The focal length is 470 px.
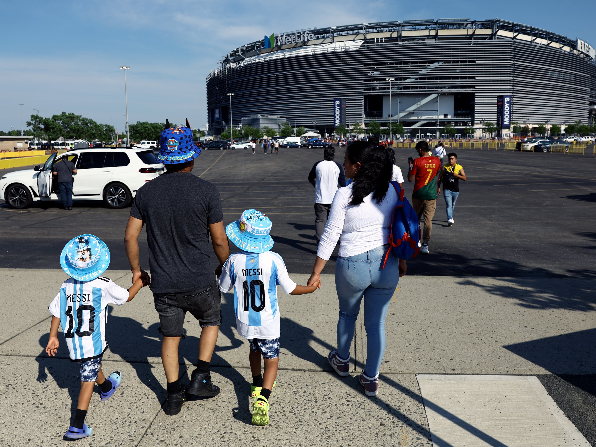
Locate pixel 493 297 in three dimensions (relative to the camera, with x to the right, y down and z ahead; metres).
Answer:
(2.29, 0.86, 5.39)

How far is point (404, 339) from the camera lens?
4315 millimetres

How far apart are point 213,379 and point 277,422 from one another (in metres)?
0.80

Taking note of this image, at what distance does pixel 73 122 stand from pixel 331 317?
85.5 metres

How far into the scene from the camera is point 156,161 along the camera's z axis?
47.6ft

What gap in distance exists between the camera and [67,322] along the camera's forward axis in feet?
9.82

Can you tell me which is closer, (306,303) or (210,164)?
(306,303)

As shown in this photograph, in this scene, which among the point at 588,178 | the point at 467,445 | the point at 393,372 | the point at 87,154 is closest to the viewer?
the point at 467,445

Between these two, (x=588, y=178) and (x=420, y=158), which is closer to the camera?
(x=420, y=158)

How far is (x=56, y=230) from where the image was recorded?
10.4 metres

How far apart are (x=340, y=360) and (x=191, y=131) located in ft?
6.75

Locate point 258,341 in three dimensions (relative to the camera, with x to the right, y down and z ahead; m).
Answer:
(-0.26, 0.80, 3.15)

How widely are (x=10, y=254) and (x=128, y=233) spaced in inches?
249

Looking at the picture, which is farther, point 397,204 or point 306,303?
point 306,303

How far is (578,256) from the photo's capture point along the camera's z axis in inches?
291

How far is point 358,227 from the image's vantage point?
3168 mm

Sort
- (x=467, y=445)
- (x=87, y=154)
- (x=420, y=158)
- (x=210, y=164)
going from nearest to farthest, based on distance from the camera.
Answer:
(x=467, y=445), (x=420, y=158), (x=87, y=154), (x=210, y=164)

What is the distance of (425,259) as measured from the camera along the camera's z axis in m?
7.49

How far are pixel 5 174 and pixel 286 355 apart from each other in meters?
14.0

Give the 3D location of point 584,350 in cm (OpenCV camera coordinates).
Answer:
(250, 111, 401)

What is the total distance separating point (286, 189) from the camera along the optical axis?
753 inches

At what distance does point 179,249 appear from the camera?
10.1 ft

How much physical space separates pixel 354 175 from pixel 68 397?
264cm
